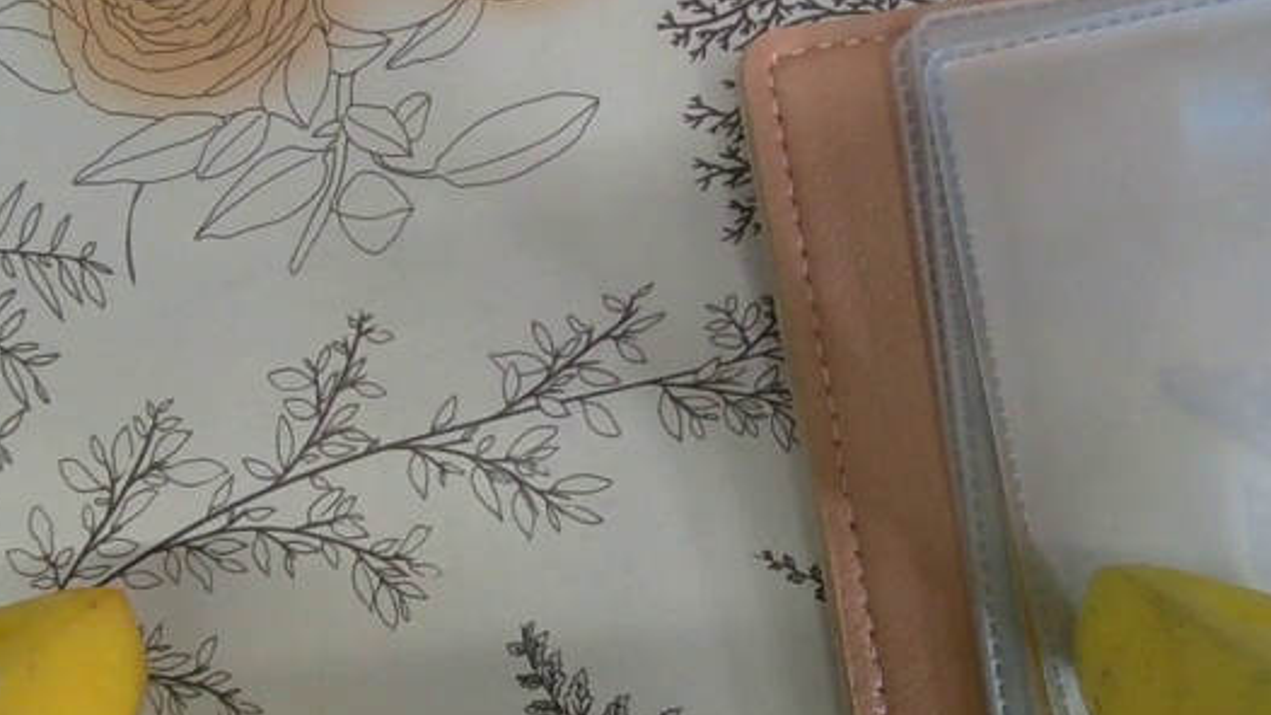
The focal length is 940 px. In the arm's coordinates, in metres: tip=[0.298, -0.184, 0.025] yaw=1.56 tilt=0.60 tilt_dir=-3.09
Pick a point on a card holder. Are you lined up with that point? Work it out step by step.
Card holder: pixel (846, 426)
Where the gripper would land if lowered straight down: (610, 603)
Error right in the image ~ 0.026 m
Error up in the image ~ 0.019 m
Image right, in the arm's axes = (cos(yaw), sin(yaw)) = (cos(1.56), sin(1.56)) = (0.011, 1.000)
Image up, in the arm's axes = (-sin(yaw), cos(yaw)) = (-1.000, 0.011)
Move = error right * image right + error up * image up = 0.026 * (0.011, 1.000) + 0.019 * (-1.000, 0.011) = (-0.019, 0.026) m
New position = tip + move = (0.298, -0.184) + (-0.019, 0.026) = (0.279, -0.158) m
Length of the move = sqrt((-0.019)**2 + 0.026**2) = 0.032 m
Lined up (within 0.02 m)? 0.032 >= 0.02, so no
